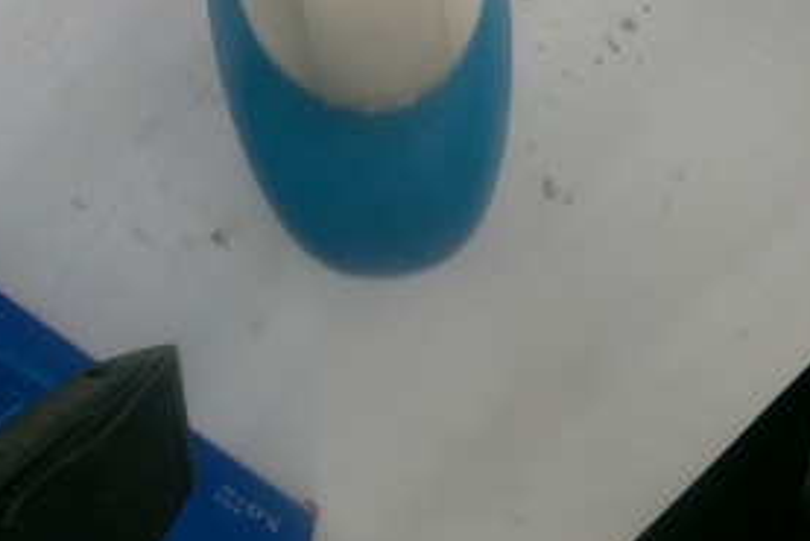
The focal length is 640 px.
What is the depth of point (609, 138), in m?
0.279
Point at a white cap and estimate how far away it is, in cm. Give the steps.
Location: (366, 33)
Edge pixels: (261, 40), (466, 40)
Span in pixels = 466 - 261 = 205 px
Physical span ≈ 2.8 cm
Distance = focal length × physical span / span in pixels = 640 × 2.8 / 205 = 8.7 cm
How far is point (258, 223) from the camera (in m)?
0.271
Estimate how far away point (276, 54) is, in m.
0.085
